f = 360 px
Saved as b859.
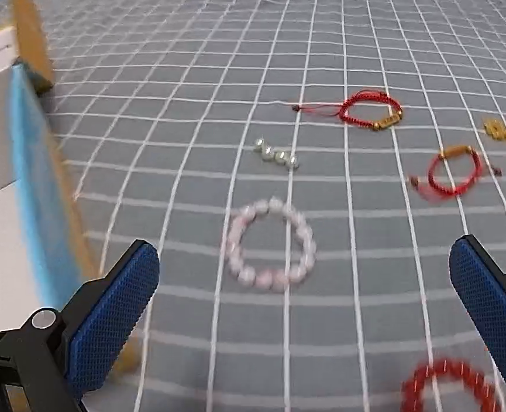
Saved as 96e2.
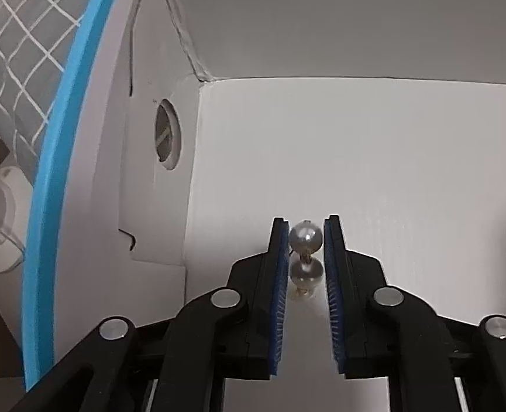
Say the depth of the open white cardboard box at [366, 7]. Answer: The open white cardboard box at [366, 7] sits about 6 in away.
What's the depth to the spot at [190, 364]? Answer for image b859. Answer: Estimated at 9 in.
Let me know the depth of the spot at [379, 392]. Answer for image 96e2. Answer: The spot at [379, 392] sits about 6 in away.
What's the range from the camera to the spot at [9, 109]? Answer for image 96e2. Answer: Looks like 10 in.
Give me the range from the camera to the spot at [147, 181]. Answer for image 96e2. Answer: Looks like 6 in.
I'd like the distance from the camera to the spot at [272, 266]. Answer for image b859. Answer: Its depth is about 11 in.
